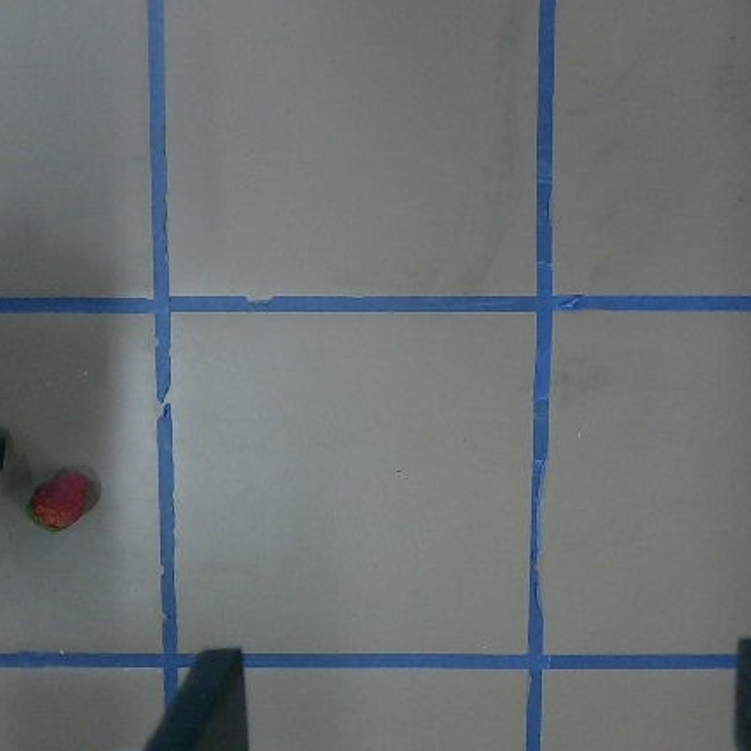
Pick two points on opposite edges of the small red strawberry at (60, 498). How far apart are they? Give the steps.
Real span ≈ 3.0 cm
Edge pixels: (49, 481), (74, 521)
Apparent span = sqrt((74 - 49)^2 + (521 - 481)^2) = 47 px
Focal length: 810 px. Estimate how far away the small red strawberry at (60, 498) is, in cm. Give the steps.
Depth = focal length * real span / apparent span = 810 * 3.0 / 47 = 51.7 cm
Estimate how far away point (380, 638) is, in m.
0.540
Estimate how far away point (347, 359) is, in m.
0.520
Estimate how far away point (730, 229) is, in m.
0.512
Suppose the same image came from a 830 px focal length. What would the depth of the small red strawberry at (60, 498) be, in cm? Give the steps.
Depth = focal length * real span / apparent span = 830 * 3.0 / 47 = 53.0 cm
